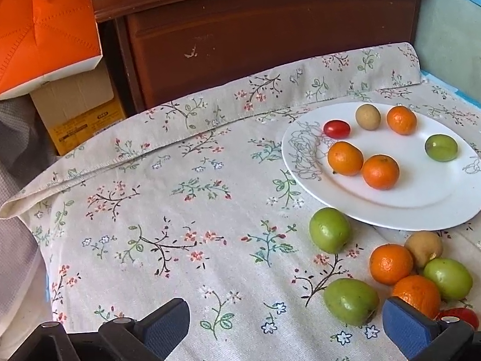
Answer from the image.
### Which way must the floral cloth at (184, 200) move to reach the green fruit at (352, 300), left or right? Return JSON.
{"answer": "right"}

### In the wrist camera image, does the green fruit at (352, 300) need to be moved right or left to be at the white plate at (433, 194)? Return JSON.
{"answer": "right"}

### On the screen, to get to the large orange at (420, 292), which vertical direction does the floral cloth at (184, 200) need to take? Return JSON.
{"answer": "down"}

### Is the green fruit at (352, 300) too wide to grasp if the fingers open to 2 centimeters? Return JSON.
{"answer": true}

